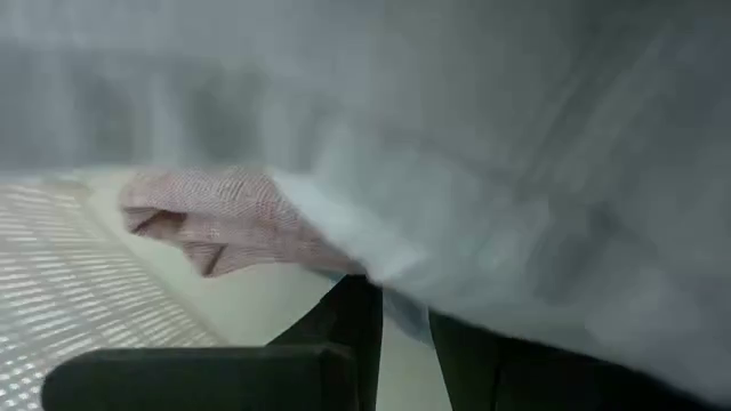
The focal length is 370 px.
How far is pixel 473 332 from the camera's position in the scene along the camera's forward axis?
0.225 ft

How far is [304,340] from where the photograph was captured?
0.201ft

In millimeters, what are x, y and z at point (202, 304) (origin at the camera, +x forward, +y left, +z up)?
(294, 132, -76)

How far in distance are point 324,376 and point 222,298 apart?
285 millimetres

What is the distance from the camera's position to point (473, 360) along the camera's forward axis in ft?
0.224

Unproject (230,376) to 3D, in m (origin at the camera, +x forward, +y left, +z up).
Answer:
(0.036, 0.013, -0.016)

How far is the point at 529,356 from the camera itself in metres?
0.052

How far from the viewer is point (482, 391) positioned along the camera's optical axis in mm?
65

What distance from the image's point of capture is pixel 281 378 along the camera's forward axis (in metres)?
0.036

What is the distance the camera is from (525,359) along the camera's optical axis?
5.2cm

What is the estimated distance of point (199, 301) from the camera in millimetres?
295

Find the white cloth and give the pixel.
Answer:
[428, 228]

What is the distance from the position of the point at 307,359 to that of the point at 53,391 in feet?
0.084

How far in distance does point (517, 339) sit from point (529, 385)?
11 millimetres
